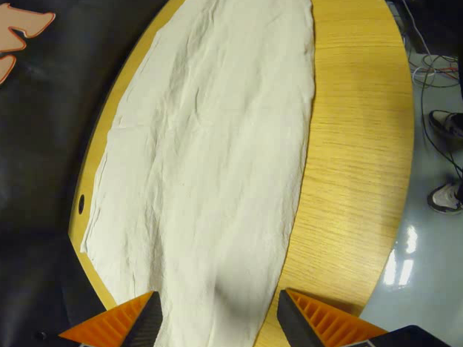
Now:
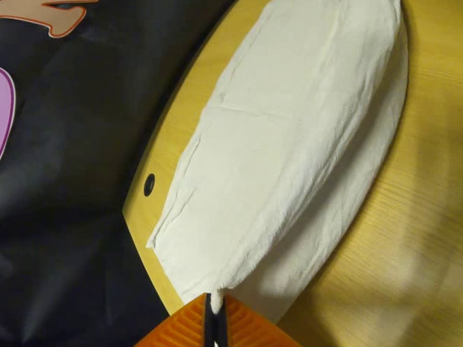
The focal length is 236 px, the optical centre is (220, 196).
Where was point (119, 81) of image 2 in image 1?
[47, 117]
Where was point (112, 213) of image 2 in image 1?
[61, 235]
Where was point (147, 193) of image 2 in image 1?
[80, 212]
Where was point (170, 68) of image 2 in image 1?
[88, 100]
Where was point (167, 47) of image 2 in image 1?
[84, 82]
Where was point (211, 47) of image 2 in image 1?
[121, 77]
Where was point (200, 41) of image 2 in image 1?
[113, 73]
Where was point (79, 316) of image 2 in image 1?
[47, 331]
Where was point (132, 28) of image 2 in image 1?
[54, 70]
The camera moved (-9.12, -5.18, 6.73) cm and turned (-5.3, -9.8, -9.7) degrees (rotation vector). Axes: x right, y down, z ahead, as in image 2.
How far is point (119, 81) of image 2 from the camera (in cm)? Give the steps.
In image 1: (47, 117)
Lens distortion: too large to triangulate
Depth ≈ 41.7 cm
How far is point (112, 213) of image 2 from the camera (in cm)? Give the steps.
In image 1: (61, 235)
Lens distortion: too large to triangulate
Depth ≈ 57.3 cm
